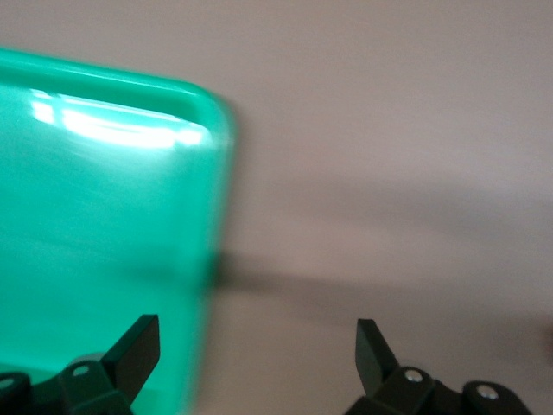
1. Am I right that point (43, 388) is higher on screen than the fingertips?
No.
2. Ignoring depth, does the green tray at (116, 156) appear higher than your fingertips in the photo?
Yes.
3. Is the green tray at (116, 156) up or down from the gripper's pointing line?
Go up.
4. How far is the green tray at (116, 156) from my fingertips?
The green tray at (116, 156) is 0.161 metres away.
